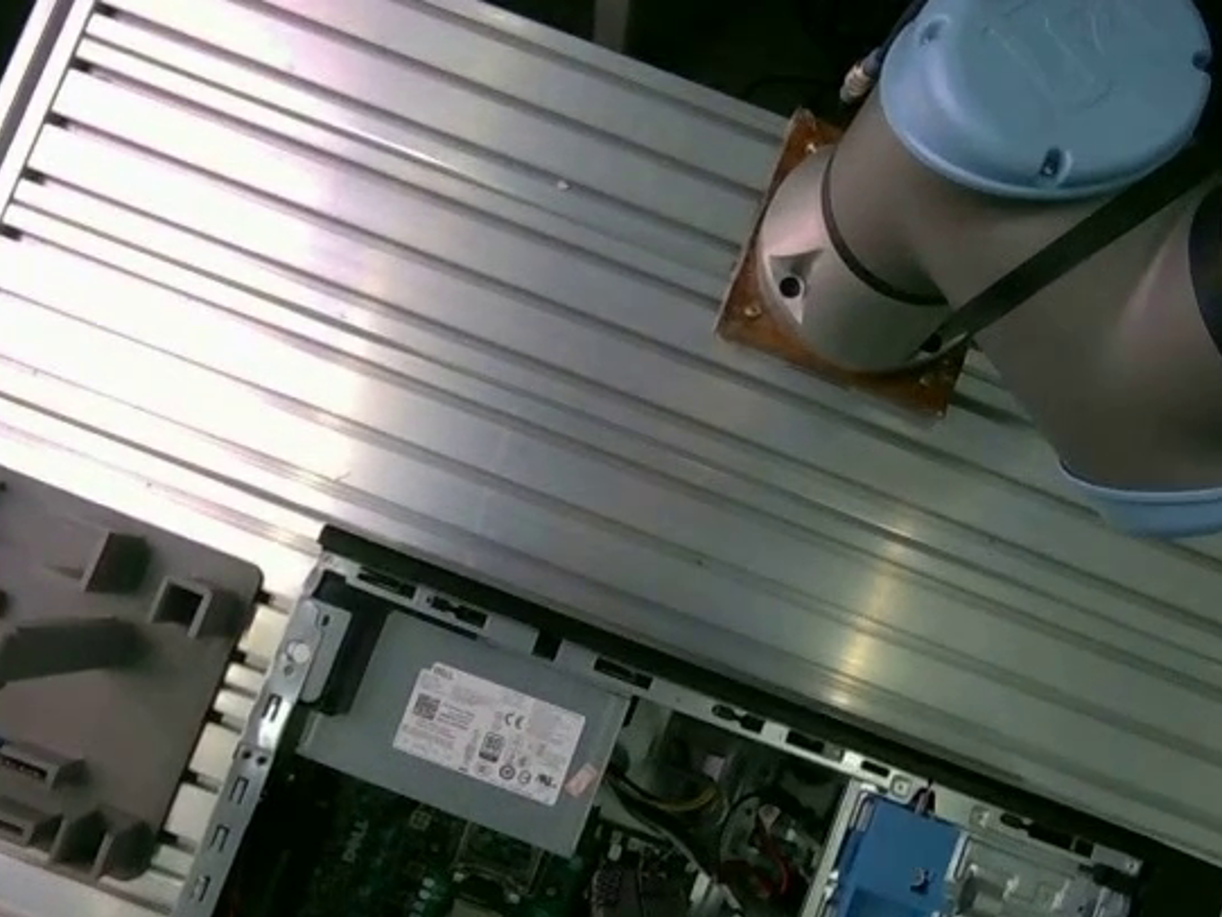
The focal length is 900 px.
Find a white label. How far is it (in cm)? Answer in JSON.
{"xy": [466, 723], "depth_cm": 40.6}
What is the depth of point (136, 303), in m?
0.574
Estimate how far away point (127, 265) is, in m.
0.576
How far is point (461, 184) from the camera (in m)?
0.586
